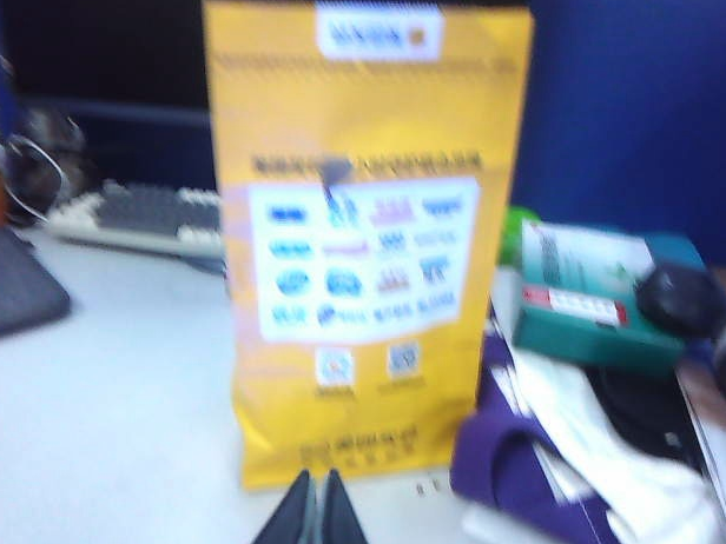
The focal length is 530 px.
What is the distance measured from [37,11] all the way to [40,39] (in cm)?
3.2

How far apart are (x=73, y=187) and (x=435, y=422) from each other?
67.3cm

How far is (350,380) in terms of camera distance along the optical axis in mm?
303

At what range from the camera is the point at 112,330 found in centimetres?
51.3

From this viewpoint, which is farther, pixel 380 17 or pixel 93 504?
pixel 93 504

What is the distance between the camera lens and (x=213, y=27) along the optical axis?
223 millimetres

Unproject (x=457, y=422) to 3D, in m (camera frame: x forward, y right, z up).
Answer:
(0.348, 0.062, -0.098)

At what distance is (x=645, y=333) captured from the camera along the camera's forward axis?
356mm

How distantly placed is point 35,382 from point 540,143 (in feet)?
1.943

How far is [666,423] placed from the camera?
1.089ft

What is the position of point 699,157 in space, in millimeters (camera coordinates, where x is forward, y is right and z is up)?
(629, 396, 135)

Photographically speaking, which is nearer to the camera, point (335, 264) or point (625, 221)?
point (335, 264)

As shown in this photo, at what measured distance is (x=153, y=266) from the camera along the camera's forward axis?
657 mm

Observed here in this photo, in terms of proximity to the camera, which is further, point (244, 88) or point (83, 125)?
point (83, 125)

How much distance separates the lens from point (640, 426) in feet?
1.093

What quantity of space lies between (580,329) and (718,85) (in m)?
0.421

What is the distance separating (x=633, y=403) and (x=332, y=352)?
0.202 m

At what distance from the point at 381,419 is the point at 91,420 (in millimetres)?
219

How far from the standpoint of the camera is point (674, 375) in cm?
36.8

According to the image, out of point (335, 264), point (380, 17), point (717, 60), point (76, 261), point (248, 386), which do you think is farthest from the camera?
point (76, 261)

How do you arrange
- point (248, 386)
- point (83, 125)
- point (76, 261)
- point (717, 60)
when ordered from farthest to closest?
point (83, 125), point (76, 261), point (717, 60), point (248, 386)

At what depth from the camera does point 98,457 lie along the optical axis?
0.358 m

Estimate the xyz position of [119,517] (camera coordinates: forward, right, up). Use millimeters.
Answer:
(314, -141, -142)
